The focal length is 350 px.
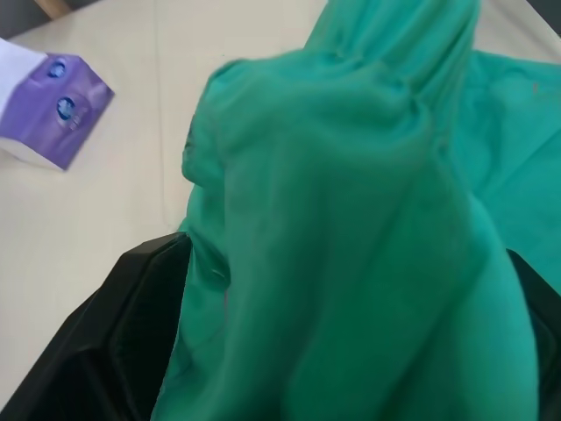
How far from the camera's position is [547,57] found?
0.28 meters

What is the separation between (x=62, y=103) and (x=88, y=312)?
39.1 centimetres

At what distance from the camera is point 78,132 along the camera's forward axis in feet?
1.29

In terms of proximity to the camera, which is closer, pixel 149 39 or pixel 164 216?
pixel 164 216

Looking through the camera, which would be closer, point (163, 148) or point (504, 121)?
point (504, 121)

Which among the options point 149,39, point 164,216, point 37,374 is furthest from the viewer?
point 149,39

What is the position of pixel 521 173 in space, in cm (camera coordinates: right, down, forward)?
(16.1, -2.6, 23.0)

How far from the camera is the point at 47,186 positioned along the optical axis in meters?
0.39

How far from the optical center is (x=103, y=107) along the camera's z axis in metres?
0.41

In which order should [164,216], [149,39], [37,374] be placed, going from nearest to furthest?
1. [37,374]
2. [164,216]
3. [149,39]

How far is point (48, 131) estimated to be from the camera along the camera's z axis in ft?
1.20

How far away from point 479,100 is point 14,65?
0.47 meters

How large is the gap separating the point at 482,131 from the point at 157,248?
25.3 cm

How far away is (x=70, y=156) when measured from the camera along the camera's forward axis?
389mm

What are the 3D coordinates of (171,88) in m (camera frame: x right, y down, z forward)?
(-0.127, -0.143, 0.399)

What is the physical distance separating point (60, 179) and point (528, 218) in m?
0.44

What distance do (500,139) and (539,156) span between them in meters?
0.03

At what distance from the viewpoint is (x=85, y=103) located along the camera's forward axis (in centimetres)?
39.4

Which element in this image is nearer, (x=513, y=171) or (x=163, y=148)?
(x=513, y=171)

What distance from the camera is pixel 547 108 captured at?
24.4 cm

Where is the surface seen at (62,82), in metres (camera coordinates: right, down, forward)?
(-0.236, -0.140, 0.370)

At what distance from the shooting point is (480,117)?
256 mm

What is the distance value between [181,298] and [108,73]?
1.506ft
